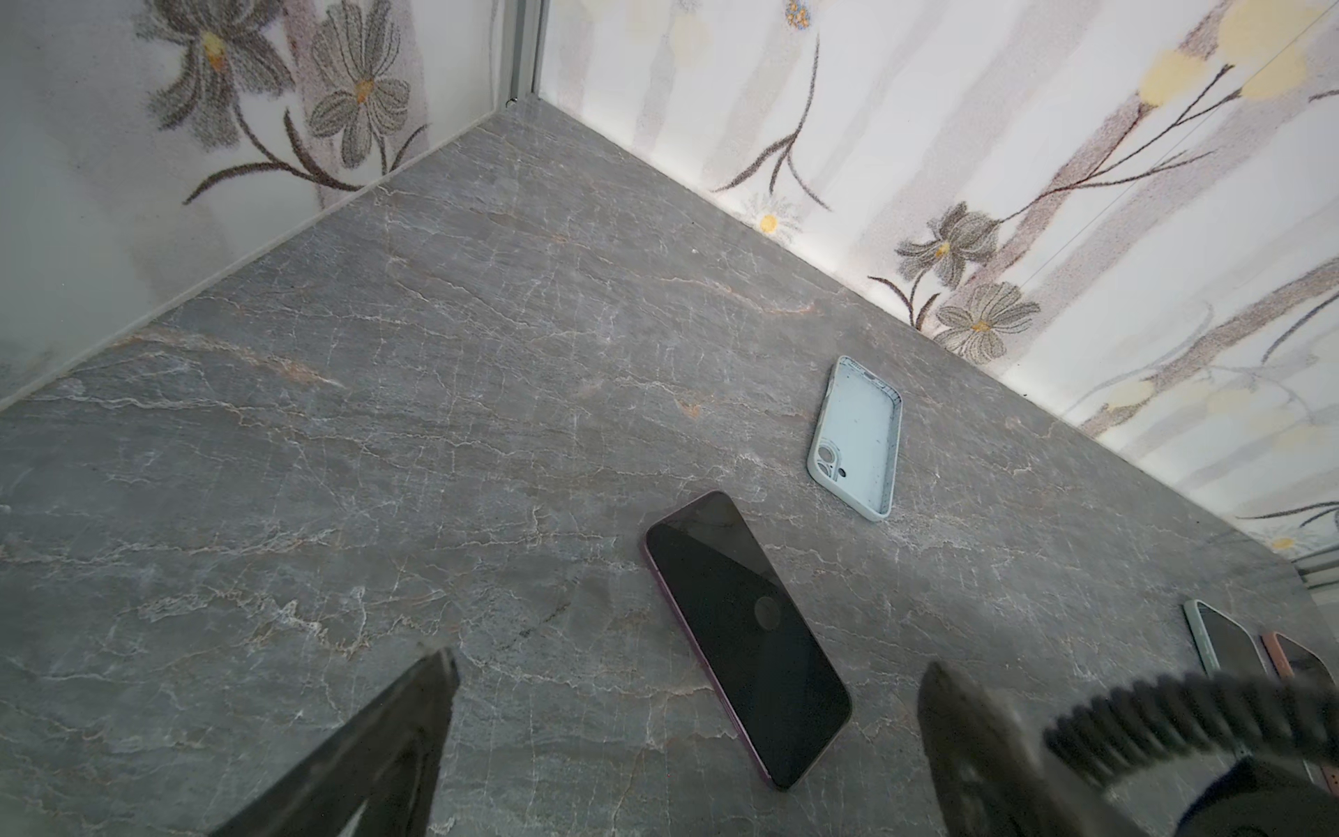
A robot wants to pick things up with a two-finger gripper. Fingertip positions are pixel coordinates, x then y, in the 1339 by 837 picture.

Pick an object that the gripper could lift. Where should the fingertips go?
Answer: [[685, 672], [788, 584]]

